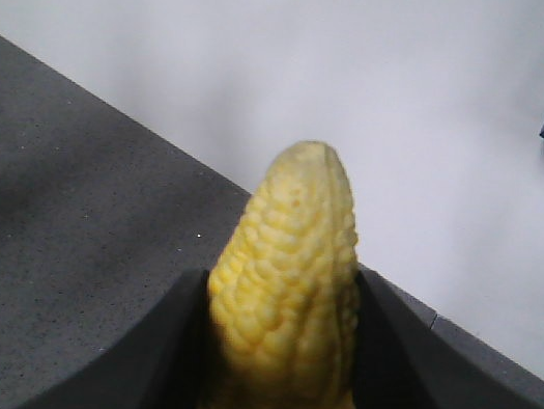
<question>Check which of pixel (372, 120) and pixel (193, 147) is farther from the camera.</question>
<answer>Of pixel (372, 120) and pixel (193, 147), the one farther from the camera is pixel (193, 147).</answer>
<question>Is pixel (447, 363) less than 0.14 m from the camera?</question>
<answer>yes</answer>
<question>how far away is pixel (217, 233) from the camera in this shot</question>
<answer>Seen from the camera, pixel (217, 233) lies at a depth of 0.635 m.</answer>
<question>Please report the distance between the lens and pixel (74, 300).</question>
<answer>Measured from the camera, pixel (74, 300) is 0.554 m away.</answer>
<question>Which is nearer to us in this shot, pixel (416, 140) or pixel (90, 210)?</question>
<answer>Checking pixel (416, 140) against pixel (90, 210), the one with less depth is pixel (416, 140).</answer>
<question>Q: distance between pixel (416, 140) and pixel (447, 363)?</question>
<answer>The distance of pixel (416, 140) from pixel (447, 363) is about 0.439 m.</answer>
